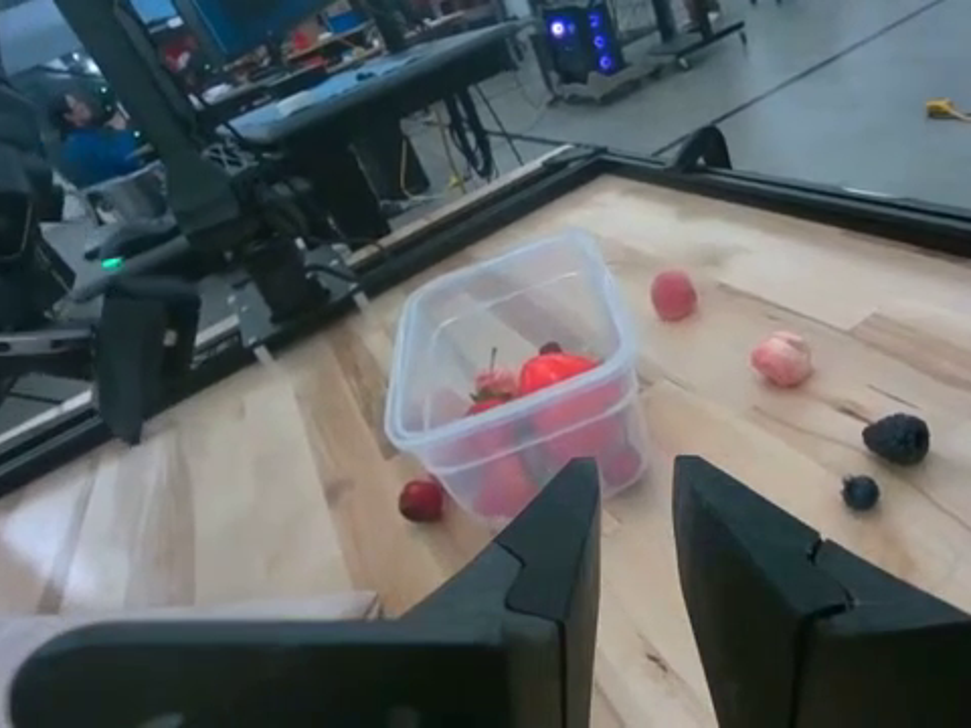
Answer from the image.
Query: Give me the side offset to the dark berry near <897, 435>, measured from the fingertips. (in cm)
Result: right: 13.3
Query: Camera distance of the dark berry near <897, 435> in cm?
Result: 29.0
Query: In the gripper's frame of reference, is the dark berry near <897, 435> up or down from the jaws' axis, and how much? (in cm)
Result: down: 7.5
